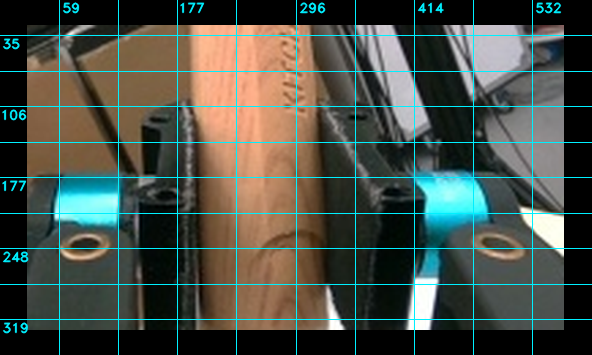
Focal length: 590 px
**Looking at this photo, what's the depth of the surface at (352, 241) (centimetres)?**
8.7 cm, roughly.

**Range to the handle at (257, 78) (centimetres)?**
Depth: 9.7 cm.

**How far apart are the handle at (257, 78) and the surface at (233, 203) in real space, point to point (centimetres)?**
2.1 cm

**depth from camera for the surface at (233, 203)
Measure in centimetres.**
About 9.4 cm from the camera.

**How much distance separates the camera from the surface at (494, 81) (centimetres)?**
It's about 250.8 cm away.

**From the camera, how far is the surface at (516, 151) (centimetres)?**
Roughly 217.2 cm.

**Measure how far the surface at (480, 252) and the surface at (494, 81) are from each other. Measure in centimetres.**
258.3 cm

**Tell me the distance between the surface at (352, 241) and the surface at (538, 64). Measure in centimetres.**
Looks like 290.8 cm.

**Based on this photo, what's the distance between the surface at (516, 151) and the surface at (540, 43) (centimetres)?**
The distance is about 77.8 cm.

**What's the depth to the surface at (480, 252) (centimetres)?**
7.1 cm, roughly.

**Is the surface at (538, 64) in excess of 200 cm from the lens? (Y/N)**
Y.

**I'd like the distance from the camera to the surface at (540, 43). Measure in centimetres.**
About 270.1 cm.

